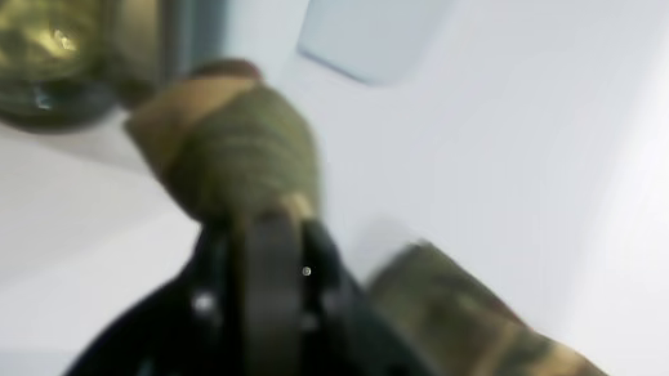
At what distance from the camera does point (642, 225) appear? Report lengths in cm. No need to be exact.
34 centimeters
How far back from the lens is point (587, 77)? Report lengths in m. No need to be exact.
0.39 meters
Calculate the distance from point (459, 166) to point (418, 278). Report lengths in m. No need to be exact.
0.07 meters
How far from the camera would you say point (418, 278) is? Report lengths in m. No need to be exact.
0.30 meters
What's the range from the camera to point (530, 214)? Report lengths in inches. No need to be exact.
13 inches
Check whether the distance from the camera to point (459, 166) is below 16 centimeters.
No
